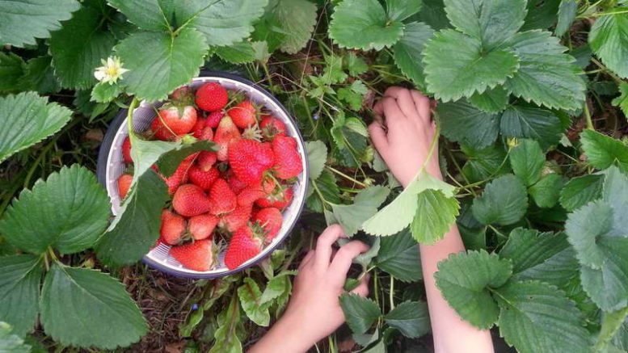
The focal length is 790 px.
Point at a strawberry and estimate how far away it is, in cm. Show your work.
Position in the image: (250, 160)
Opposite edges: (235, 140), (262, 177)
Apparent size = √((262 − 235)² + (177 − 140)²) = 46 px
Actual size ≈ 4.3 cm
Depth = focal length × actual size ÷ apparent size = 790 × 4.3 ÷ 46 = 73.8 cm
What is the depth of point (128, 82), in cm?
66.6
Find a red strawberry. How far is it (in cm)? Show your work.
Position in the image: (174, 122)
Opposite edges: (153, 131), (195, 112)
Apparent size = √((195 − 153)² + (131 − 112)²) = 46 px
Actual size ≈ 4.4 cm
Depth = focal length × actual size ÷ apparent size = 790 × 4.4 ÷ 46 = 75.6 cm
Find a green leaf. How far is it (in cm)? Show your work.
Position in the image: (89, 309)
Opposite edges: (42, 288), (145, 334)
Apparent size = √((145 − 42)² + (334 − 288)²) = 113 px
Actual size ≈ 9.5 cm
Depth = focal length × actual size ÷ apparent size = 790 × 9.5 ÷ 113 = 66.4 cm
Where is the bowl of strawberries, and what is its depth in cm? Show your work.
Position in the image: (217, 179)
Opposite edges: (201, 76), (232, 273)
Apparent size = √((232 − 201)² + (273 − 76)²) = 199 px
Actual size ≈ 19.5 cm
Depth = focal length × actual size ÷ apparent size = 790 × 19.5 ÷ 199 = 77.4 cm
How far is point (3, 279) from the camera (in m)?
0.658
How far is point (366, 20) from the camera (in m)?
0.740
